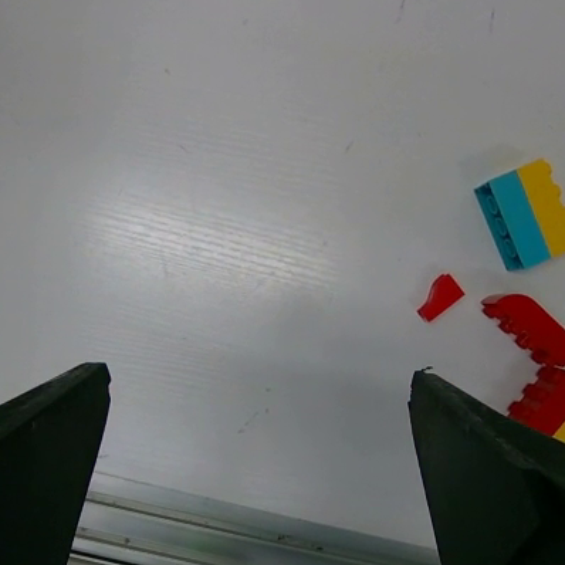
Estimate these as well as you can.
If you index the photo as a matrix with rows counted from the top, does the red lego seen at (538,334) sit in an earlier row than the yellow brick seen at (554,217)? no
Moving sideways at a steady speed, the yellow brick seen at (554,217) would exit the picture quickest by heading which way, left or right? right
